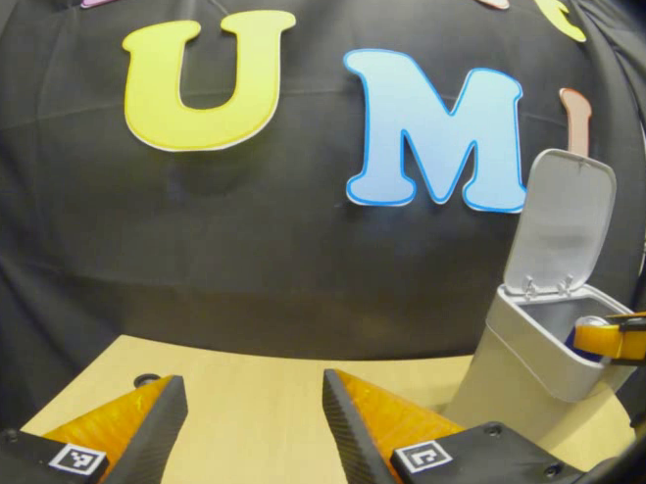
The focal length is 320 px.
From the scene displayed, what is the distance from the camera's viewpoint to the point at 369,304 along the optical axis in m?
0.59

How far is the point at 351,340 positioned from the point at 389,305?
4.64 inches

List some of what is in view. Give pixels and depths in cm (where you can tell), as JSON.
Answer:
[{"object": "lid", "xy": [563, 213]}, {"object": "bin", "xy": [527, 360]}, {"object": "light wooden table", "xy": [253, 467], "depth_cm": 34.3}, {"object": "can", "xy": [584, 321]}]

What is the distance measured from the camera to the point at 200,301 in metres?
0.57

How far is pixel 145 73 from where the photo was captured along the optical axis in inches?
17.34

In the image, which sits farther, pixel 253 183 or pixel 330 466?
pixel 253 183

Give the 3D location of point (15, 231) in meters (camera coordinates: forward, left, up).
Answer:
(0.490, 0.742, 0.029)

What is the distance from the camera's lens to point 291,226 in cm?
54.6

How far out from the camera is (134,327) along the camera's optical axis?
1.917 feet

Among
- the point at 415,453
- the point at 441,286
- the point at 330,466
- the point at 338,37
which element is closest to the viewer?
the point at 415,453

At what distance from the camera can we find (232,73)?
46.9 cm

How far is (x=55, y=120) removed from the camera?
0.44 m

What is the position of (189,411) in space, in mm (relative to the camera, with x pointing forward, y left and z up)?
(439, 215, -345)

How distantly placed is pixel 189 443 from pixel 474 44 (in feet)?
3.21

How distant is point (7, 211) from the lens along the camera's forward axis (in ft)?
1.55

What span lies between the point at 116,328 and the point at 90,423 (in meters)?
0.66

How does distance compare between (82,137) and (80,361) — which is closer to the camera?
(82,137)

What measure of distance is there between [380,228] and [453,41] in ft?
1.52
